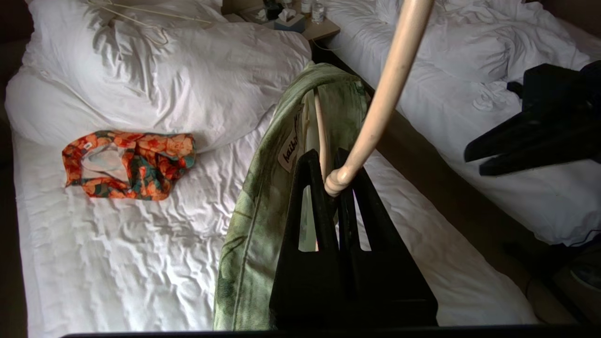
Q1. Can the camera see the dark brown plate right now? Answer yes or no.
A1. No

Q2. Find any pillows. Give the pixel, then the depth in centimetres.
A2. column 155, row 70, 97.9 centimeters

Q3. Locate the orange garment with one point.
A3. column 129, row 165

